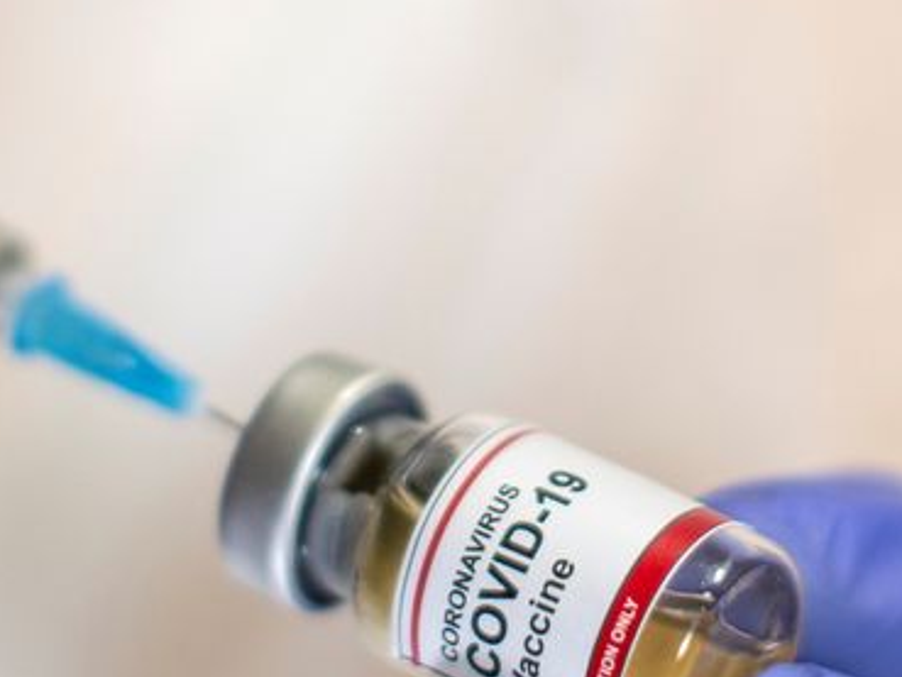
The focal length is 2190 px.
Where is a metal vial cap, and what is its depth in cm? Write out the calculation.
Position in the image: (297, 468)
Opposite edges: (243, 580), (348, 360)
Size in the image = √((348 - 243)² + (580 - 360)²) = 244 px
Physical size ≈ 1.4 cm
Depth = focal length · physical size / size in the image = 2190 · 1.4 / 244 = 12.6 cm
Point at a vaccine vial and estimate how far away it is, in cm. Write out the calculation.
Position in the image: (509, 565)
Opposite edges: (240, 443), (759, 673)
Size in the image = √((759 - 240)² + (673 - 443)²) = 568 px
Physical size ≈ 3.1 cm
Depth = focal length · physical size / size in the image = 2190 · 3.1 / 568 = 12.0 cm
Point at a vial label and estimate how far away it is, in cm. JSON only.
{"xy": [541, 578], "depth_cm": 11.6}
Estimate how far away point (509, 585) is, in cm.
11.7
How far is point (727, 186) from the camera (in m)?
0.163
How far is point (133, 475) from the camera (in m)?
0.181
